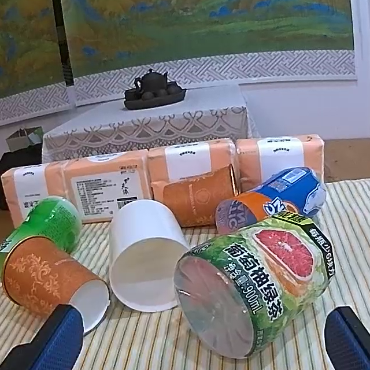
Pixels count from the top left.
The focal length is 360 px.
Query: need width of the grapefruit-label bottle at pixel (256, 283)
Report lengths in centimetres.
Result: About 7.4 centimetres
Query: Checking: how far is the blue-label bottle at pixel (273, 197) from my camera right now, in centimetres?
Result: About 35.8 centimetres
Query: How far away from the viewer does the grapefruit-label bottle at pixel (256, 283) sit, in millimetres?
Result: About 214 millimetres
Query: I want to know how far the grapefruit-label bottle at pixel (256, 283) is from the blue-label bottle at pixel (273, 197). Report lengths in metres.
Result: About 0.161 metres
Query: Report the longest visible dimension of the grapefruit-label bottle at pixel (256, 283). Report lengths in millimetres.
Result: About 123 millimetres
